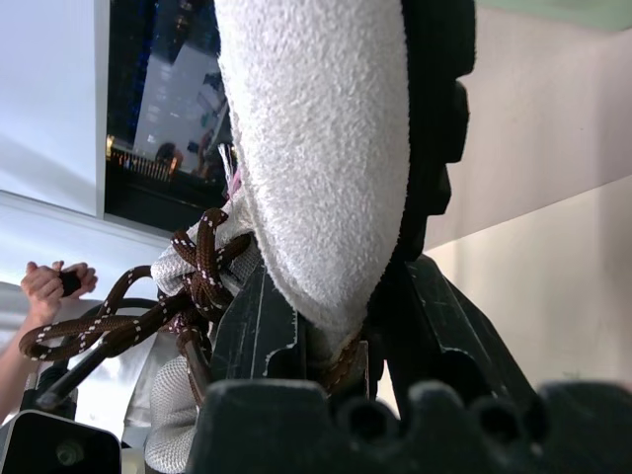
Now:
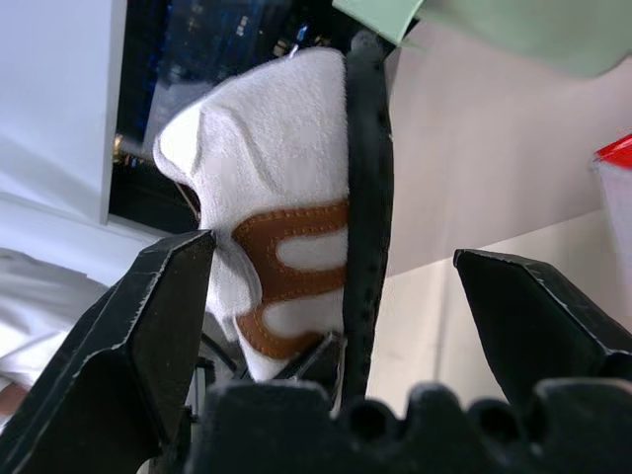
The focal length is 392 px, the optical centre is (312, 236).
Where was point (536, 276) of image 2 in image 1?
on the gripper
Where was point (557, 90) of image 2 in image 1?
[601, 42]
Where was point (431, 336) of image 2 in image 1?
hidden
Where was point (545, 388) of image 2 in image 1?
on the gripper
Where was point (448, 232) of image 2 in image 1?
[478, 207]
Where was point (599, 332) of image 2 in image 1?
on the gripper
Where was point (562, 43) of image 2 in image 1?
out of view
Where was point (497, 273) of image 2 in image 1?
on the gripper
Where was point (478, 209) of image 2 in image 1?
[512, 180]
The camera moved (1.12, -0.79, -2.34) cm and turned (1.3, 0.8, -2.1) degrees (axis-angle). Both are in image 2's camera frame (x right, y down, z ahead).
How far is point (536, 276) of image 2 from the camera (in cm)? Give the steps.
Same point in image 1: it moves with the camera, so can't triangulate
Depth ≈ 7.3 cm
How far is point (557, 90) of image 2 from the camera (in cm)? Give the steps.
Same point in image 1: (601, 42)
Lens distortion: small
Without the rotation = (601, 42) rotated by (-1.3, -0.8, 2.1) degrees = (596, 65)
Parallax in x = 596 − 557 = 39 px
Pixels from centre = 596 − 312 = 284 px
Depth = (focal length × move right − pixels from centre × move ahead) ÷ parallax = (392 × 1.12 − 284 × (-2.34)) ÷ 39 = (439.04 − (-664.56)) ÷ 39 = 1103.6 ÷ 39 = 28.3 cm
